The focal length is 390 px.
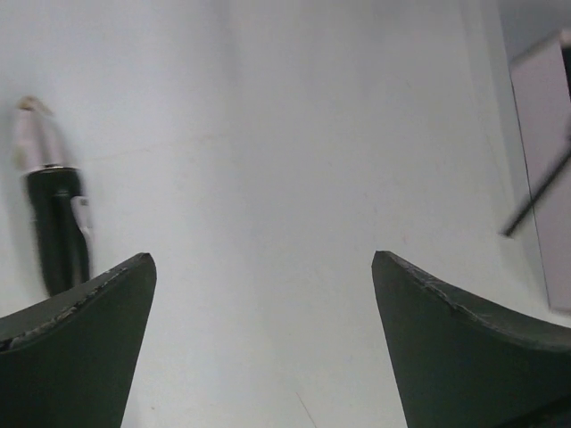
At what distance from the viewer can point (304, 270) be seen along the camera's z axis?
0.349 metres

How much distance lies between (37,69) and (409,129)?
352 millimetres

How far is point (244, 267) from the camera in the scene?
1.104 ft

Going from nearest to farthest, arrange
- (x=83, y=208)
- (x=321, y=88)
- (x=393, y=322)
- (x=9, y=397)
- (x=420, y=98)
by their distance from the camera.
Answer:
(x=9, y=397), (x=393, y=322), (x=83, y=208), (x=321, y=88), (x=420, y=98)

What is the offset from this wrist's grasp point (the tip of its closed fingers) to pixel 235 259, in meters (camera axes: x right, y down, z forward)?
(-0.035, 0.020, 0.187)

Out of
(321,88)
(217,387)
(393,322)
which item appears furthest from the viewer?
(321,88)

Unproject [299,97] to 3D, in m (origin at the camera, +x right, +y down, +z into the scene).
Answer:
(0.013, -0.113, 0.374)

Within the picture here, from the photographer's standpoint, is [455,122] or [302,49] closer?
[302,49]

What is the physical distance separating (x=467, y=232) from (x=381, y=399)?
0.605 ft

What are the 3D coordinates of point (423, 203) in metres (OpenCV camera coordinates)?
(0.137, -0.010, 0.388)

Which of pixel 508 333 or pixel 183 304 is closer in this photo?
pixel 508 333

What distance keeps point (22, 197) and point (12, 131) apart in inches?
2.26

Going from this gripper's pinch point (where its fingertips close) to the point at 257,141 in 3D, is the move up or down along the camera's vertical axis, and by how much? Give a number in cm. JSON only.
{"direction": "up", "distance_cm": 8.7}

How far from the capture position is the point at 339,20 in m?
0.399

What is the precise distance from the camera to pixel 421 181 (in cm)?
39.2

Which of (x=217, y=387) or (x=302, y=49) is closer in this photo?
(x=217, y=387)

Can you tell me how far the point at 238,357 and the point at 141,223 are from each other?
0.462 feet

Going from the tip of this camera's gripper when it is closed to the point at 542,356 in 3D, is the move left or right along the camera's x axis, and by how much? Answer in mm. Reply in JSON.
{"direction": "right", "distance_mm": 48}

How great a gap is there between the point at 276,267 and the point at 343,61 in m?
0.219

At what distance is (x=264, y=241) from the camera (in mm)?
345

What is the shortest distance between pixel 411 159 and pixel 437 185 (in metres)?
0.038

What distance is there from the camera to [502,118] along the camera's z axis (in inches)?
16.85

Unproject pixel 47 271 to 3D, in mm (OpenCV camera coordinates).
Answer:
(-174, 42, 271)

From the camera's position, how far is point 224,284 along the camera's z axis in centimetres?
33.0

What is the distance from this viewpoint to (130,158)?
0.327 m

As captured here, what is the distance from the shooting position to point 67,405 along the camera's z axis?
8.2cm

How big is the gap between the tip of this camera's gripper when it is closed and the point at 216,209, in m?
0.198
